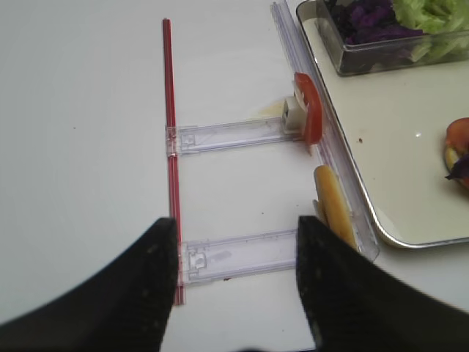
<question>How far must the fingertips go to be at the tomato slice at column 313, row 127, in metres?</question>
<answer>0.259 metres</answer>
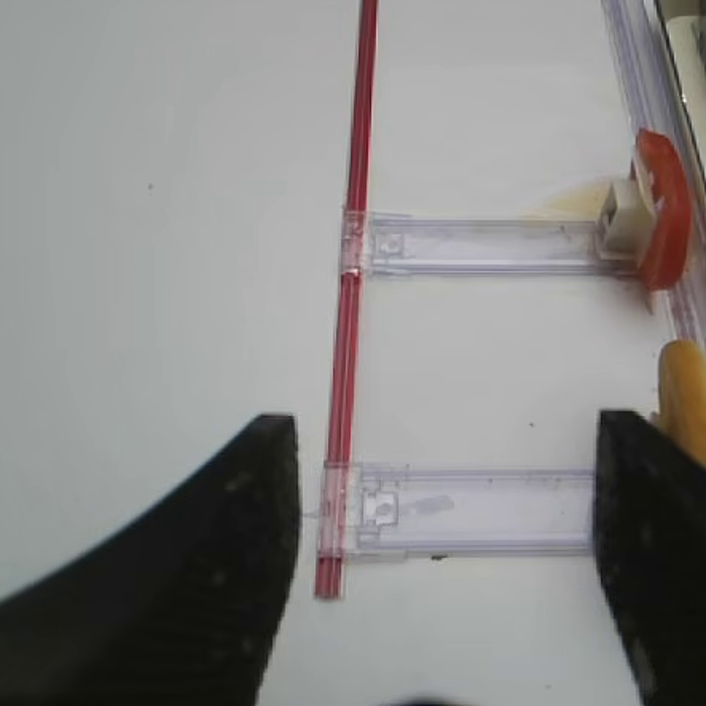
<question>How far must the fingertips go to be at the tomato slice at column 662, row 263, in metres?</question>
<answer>0.263 metres</answer>
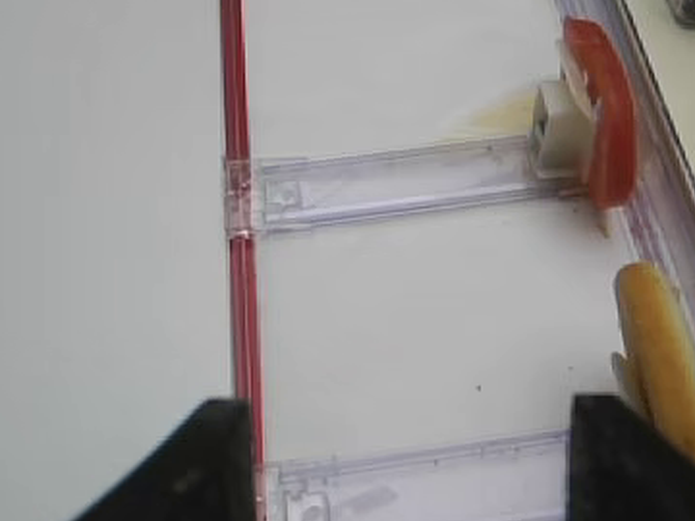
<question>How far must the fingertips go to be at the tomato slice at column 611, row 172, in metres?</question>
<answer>0.262 metres</answer>
